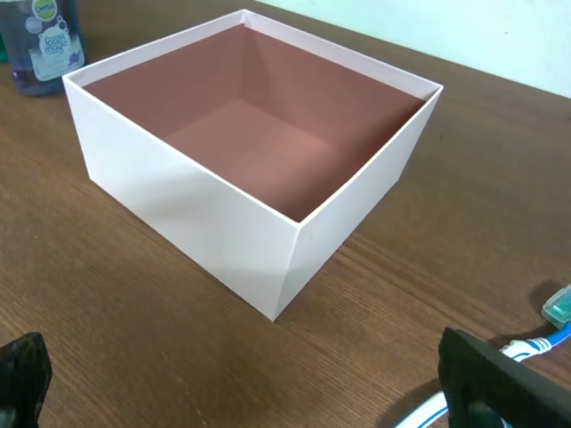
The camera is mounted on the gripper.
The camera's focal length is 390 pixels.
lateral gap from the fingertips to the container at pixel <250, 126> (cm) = 1.4 right
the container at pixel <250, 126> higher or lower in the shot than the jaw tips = higher
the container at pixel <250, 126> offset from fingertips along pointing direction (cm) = 31.8
